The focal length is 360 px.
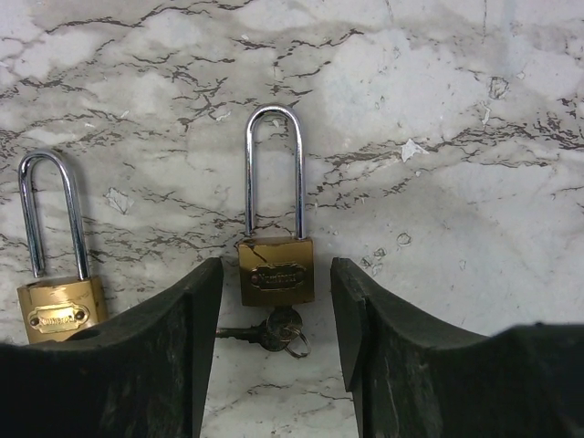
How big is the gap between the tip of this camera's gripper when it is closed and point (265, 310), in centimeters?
2.3

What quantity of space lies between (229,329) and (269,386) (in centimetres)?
3.2

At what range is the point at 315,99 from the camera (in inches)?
5.68

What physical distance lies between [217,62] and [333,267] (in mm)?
92

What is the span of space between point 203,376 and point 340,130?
0.103 m

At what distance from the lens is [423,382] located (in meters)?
0.051

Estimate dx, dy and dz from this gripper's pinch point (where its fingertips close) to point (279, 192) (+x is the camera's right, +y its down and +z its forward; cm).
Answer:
(0.1, -3.0, 0.0)

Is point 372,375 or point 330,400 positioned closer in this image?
point 372,375

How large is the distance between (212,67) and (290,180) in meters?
0.054

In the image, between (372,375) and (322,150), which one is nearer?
(372,375)

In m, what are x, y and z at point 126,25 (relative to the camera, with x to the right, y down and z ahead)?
(-0.065, -0.076, 0.139)

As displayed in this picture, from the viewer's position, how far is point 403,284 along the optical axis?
0.156 meters

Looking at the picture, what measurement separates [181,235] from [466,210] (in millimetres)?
121

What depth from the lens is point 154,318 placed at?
0.085 metres

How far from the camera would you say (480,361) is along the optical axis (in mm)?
41

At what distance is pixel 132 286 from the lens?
154 mm

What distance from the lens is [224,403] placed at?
0.534 feet

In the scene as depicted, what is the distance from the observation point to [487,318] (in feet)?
0.521

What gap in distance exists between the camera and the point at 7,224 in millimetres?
149

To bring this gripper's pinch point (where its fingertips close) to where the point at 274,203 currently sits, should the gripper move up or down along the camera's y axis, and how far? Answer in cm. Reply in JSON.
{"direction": "up", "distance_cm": 2.5}

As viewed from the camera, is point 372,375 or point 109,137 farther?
point 109,137

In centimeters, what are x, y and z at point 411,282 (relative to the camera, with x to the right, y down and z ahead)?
(5.1, 2.7, 15.6)

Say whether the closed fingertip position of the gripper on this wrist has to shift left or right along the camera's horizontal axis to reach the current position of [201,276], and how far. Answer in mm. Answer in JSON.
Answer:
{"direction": "left", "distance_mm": 24}

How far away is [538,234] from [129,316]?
0.162m

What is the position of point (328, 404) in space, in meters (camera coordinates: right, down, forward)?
(0.016, 0.084, 0.164)
